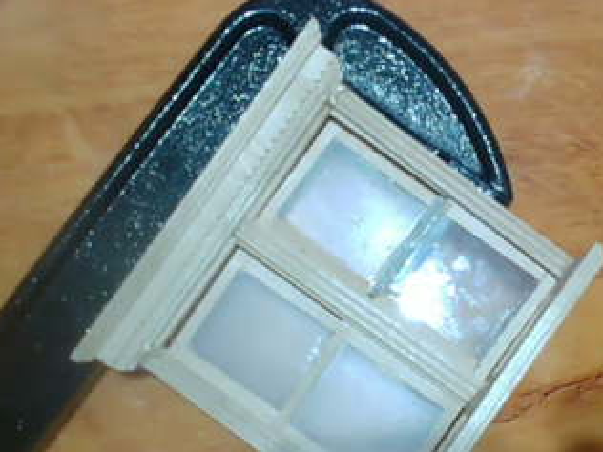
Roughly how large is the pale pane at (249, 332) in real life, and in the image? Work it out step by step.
Physical size ≈ 4.5 cm
Edge pixels: (214, 308), (305, 371)
Size in pixels = √((305 - 214)² + (371 - 308)²) = 111 px
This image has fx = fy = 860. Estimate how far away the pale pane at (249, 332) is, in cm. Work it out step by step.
Depth = focal length × physical size / size in pixels = 860 × 4.5 / 111 = 34.9 cm
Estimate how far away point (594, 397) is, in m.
0.372
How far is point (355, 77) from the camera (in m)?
0.353
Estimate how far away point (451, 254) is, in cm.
34.3
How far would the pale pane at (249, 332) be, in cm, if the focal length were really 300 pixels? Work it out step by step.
Depth = focal length × physical size / size in pixels = 300 × 4.5 / 111 = 12.2 cm
